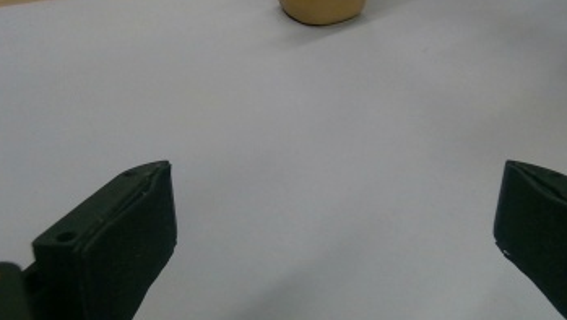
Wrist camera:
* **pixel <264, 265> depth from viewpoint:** 6.0 in
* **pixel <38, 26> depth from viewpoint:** 11.3 in
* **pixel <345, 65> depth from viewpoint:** 10.6 in
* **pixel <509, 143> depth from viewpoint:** 8.5 in
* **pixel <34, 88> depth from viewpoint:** 9.0 in
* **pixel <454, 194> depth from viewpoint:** 7.3 in
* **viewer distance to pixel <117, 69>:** 9.8 in
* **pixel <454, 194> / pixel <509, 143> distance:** 2.6 in
